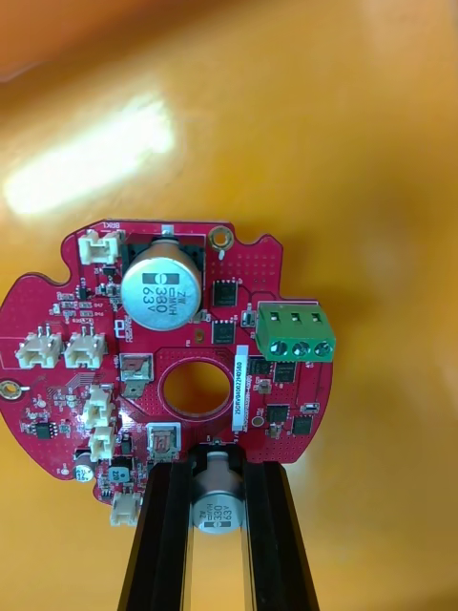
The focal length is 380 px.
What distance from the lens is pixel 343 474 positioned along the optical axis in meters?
0.132

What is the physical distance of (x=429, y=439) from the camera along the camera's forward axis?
0.126 m

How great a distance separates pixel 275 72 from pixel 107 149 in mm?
49

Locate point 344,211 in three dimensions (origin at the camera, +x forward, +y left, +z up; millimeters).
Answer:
(105, -35, 24)

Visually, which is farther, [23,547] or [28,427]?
[23,547]

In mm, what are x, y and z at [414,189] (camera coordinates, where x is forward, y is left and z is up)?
(102, -53, 29)

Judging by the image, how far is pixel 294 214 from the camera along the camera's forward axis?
0.106 meters

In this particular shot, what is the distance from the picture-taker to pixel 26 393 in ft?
0.334

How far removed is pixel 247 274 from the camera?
0.094 m

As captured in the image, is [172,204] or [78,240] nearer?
[78,240]

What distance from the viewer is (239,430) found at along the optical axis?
10.8 cm

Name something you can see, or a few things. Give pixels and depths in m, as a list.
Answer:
- green plastic terminal block (295, 332): 0.087 m

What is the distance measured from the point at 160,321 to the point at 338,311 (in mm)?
58

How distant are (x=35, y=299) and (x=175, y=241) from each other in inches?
1.50

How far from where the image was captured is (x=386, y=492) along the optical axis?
0.133 metres

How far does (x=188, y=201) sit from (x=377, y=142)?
5.3 centimetres

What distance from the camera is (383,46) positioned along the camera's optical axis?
0.092 m

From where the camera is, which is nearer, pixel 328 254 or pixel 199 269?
pixel 199 269
